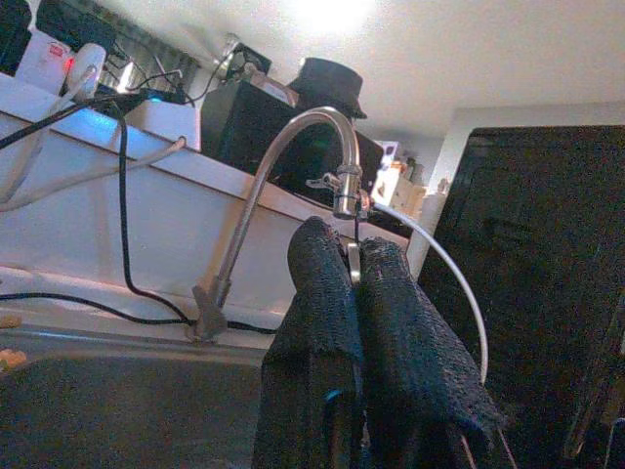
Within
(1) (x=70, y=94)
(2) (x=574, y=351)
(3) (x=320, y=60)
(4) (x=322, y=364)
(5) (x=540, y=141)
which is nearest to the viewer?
(4) (x=322, y=364)

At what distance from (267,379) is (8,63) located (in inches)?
20.96

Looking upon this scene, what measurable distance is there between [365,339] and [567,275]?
0.554m

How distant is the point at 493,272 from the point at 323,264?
572 mm

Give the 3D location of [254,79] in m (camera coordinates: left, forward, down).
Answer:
(0.102, 0.648, -0.261)

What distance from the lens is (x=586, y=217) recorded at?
1.719 ft

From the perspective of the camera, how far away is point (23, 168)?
40.3 cm

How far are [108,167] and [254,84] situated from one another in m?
0.292

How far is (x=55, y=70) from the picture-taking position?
0.443 meters

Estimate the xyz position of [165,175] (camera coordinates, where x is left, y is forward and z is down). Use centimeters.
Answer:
(19.1, 50.0, -7.9)

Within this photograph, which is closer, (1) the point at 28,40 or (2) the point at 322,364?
(2) the point at 322,364

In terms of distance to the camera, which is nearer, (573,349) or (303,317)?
(303,317)

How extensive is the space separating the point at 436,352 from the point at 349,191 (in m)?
0.325

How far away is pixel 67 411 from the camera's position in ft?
1.301

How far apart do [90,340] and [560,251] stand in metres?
0.593

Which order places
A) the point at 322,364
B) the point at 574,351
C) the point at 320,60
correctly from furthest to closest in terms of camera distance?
the point at 320,60
the point at 574,351
the point at 322,364

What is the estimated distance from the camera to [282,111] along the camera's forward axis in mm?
674

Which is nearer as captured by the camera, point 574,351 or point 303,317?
point 303,317

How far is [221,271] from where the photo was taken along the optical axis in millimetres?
528

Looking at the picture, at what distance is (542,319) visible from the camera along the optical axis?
1.711 feet

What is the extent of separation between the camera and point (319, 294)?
6.9 cm

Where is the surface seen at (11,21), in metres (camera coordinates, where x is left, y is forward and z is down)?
(0.331, 0.425, -0.234)

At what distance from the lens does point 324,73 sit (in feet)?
2.479
